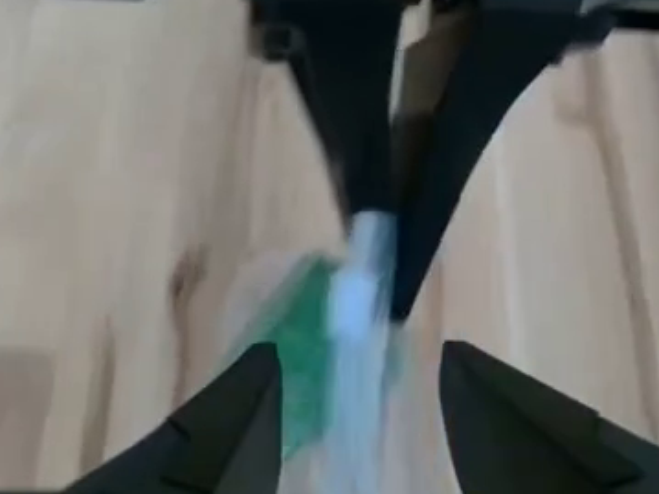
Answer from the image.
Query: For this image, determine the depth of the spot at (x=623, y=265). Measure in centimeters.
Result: about 34.9 centimeters
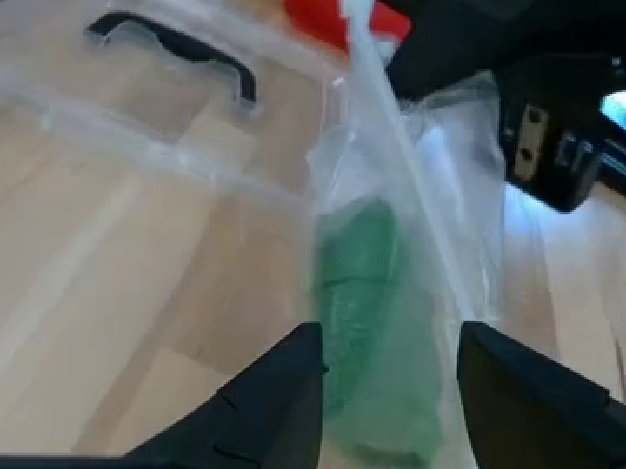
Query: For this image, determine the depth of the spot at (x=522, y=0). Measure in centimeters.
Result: about 16.8 centimeters
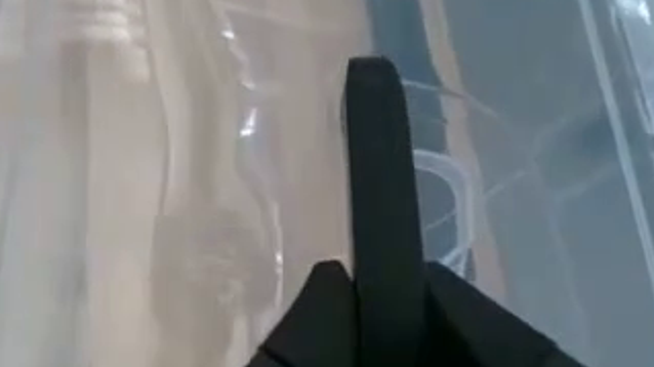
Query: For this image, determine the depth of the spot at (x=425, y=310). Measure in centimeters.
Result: about 8.9 centimeters
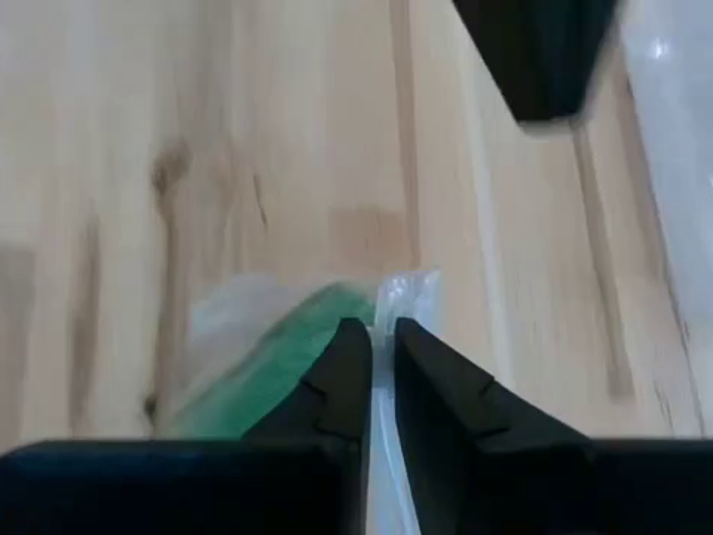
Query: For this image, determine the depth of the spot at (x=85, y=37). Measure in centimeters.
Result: about 23.7 centimeters
